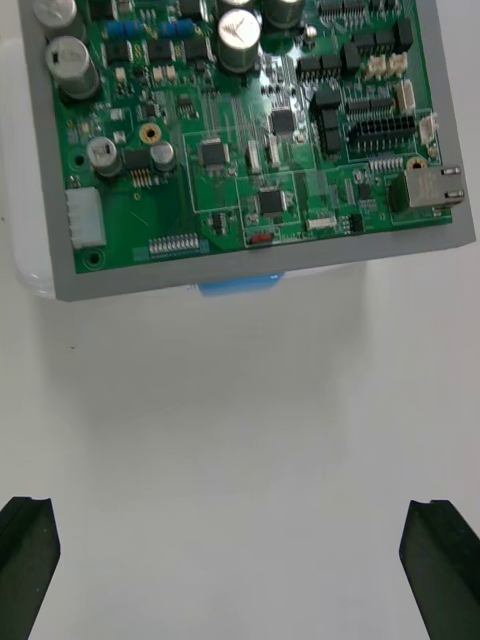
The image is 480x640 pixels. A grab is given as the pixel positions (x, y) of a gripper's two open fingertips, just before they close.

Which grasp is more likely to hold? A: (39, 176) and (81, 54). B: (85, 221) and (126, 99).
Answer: B

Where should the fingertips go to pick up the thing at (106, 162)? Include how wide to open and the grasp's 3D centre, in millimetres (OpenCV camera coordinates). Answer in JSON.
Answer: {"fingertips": [[75, 156], [196, 163]], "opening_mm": 53, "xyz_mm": [-43, -70, 170]}

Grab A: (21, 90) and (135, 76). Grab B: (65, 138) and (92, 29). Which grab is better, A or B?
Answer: A

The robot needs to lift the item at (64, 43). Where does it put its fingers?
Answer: [[41, 85], [112, 61]]

